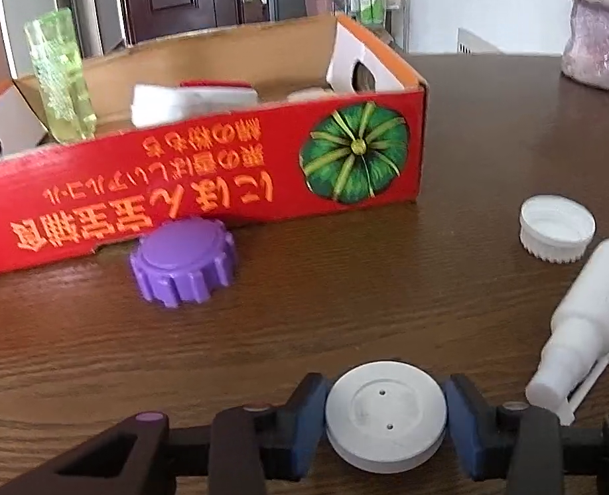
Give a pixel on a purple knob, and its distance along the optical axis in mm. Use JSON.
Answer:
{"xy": [184, 261], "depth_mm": 228}

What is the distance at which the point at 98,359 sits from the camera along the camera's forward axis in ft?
0.673

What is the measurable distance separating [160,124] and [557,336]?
0.197 meters

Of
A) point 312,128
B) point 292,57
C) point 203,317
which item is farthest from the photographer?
point 292,57

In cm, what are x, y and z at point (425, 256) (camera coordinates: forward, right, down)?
(24.1, 6.0, 0.4)

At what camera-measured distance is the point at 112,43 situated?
389.7 cm

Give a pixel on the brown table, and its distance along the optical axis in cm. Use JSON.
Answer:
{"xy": [325, 327], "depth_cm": 21.0}

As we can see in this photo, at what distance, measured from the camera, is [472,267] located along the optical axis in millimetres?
231

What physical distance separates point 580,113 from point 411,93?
9.77 inches

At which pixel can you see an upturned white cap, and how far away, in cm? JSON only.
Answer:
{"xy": [557, 227], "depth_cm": 22.5}

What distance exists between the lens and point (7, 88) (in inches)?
15.17

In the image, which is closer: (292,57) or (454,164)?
(454,164)

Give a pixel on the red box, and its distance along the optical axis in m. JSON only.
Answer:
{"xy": [159, 208], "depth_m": 0.257}

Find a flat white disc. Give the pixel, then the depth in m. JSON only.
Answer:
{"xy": [386, 423], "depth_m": 0.135}

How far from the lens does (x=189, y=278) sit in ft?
0.732

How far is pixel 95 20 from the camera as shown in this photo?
3.374 m

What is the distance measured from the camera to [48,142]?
42.1 centimetres

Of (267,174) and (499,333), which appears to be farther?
(267,174)

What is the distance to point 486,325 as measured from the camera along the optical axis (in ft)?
0.654

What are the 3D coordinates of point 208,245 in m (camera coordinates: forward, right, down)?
(0.236, -0.046, -0.001)

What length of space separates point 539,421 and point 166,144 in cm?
20.5

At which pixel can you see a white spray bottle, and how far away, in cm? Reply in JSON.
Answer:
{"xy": [590, 327], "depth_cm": 16.0}
